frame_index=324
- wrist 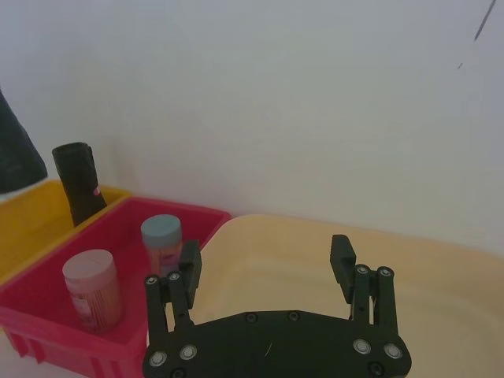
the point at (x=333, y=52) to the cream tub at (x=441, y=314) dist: 32.0cm
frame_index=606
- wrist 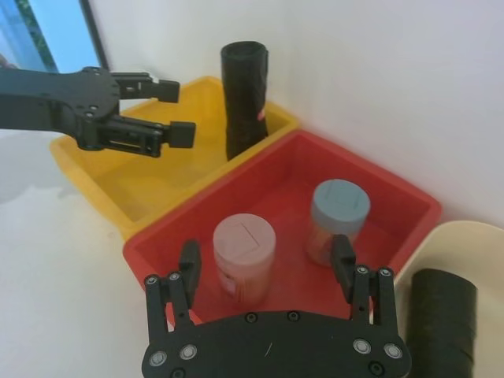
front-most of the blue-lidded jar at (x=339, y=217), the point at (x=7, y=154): the blue-lidded jar at (x=339, y=217)
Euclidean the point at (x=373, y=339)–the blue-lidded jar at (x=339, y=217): 16.5cm
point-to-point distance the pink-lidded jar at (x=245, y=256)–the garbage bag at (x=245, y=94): 17.0cm
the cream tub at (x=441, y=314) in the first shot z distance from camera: 35.3cm
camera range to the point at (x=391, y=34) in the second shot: 26.7cm
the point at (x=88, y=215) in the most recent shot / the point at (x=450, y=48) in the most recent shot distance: 39.1cm
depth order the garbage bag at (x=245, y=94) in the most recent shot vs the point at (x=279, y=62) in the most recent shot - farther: the point at (x=279, y=62) in the most recent shot
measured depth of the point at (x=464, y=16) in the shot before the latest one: 27.6cm
